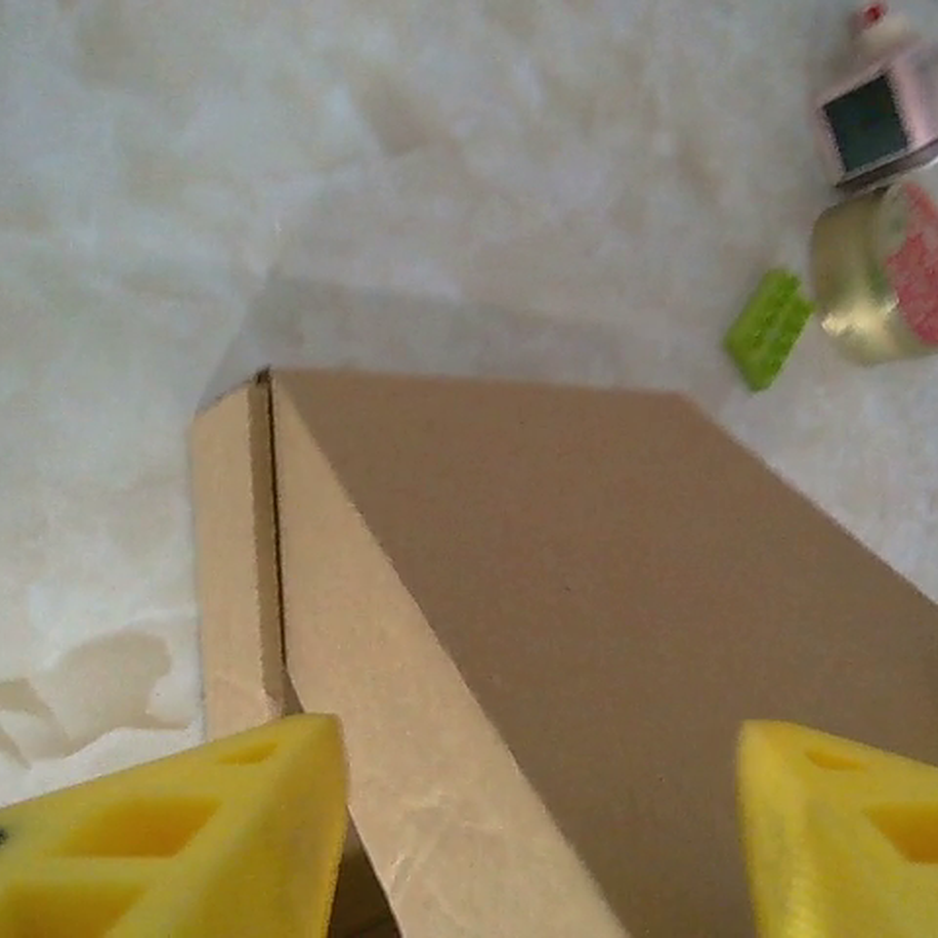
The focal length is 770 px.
**Question:** If the centre marker had to be moved to sit on the round tin located at (884, 255), should the marker go right or left?
**Answer:** Right

**Question:** After a vertical flip of this frame, where would the round tin located at (884, 255) appear: left or right?
**Answer:** Right

